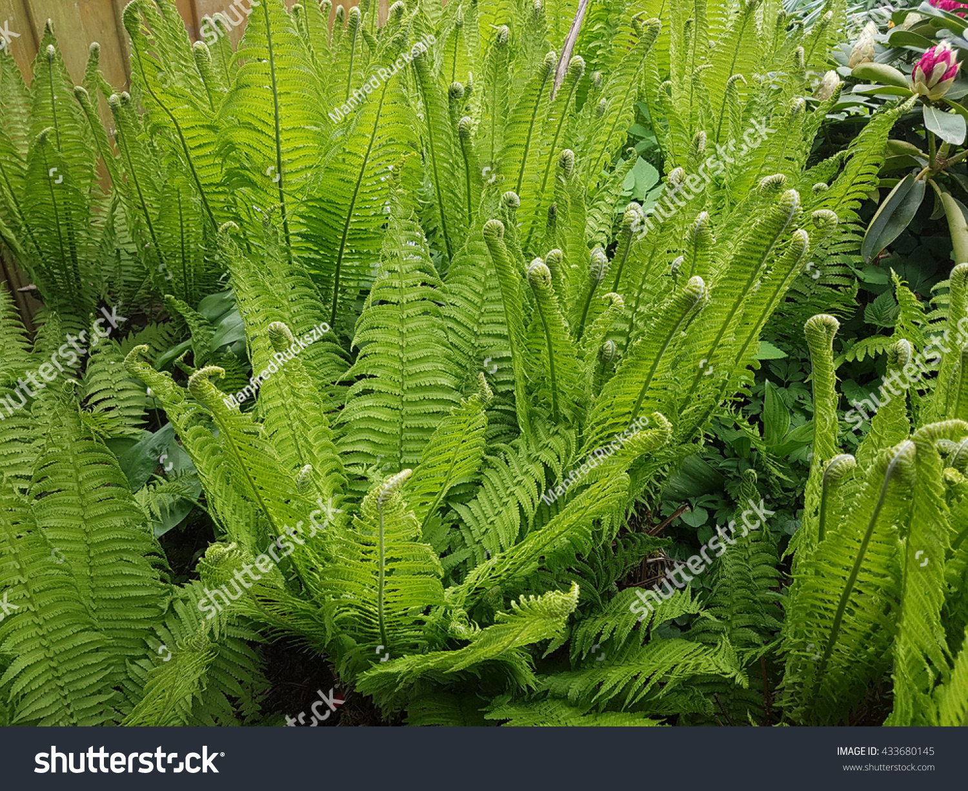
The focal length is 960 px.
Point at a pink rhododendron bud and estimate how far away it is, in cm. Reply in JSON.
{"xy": [935, 71], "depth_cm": 144.6}
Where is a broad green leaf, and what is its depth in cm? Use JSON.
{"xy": [892, 216], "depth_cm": 144.5}
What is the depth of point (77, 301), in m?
1.462
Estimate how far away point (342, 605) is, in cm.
98.3
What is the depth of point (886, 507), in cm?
85.1
